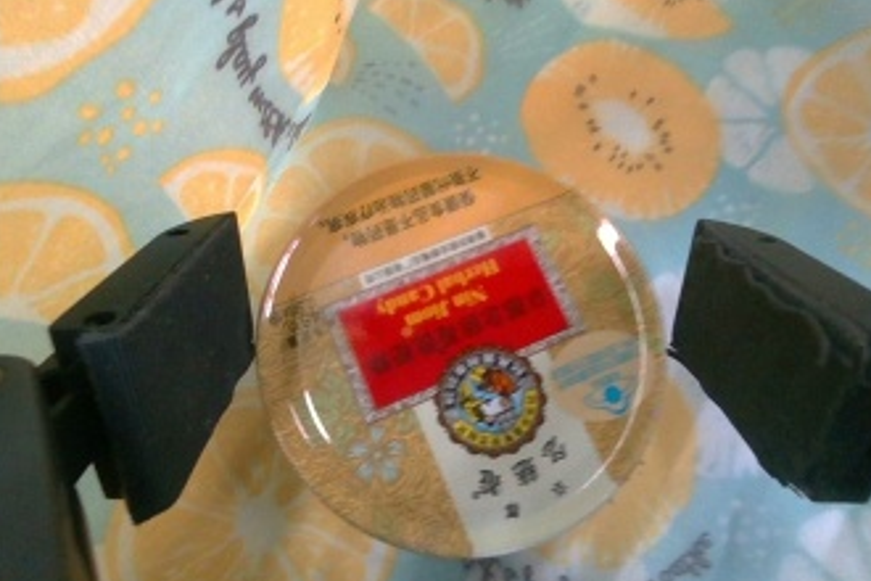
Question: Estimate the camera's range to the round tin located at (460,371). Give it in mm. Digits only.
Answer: 79

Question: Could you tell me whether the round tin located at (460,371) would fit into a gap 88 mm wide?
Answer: yes

